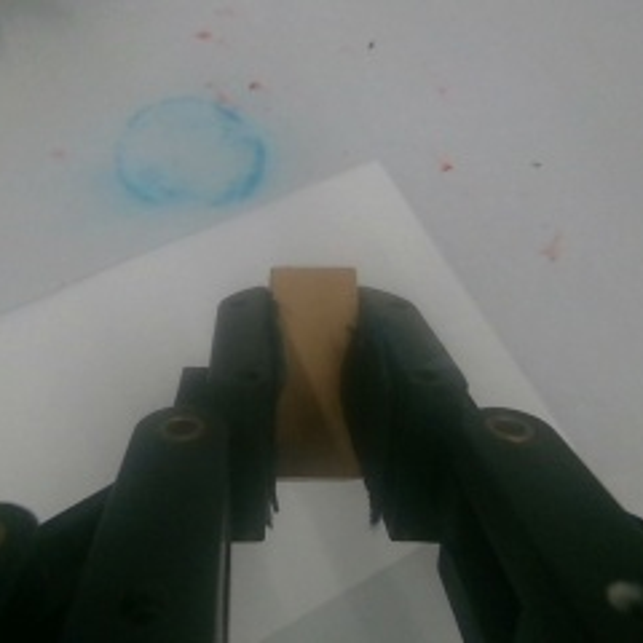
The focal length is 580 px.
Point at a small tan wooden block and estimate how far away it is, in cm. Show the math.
Position in the image: (314, 290)
Edges: (314, 268), (317, 474)
Apparent size = √((317 − 314)² + (474 − 268)²) = 206 px
Physical size ≈ 3.7 cm
Distance = focal length × physical size / apparent size = 580 × 3.7 / 206 = 10.4 cm
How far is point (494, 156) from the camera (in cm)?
19.8
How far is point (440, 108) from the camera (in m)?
0.204
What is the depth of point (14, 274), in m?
0.170
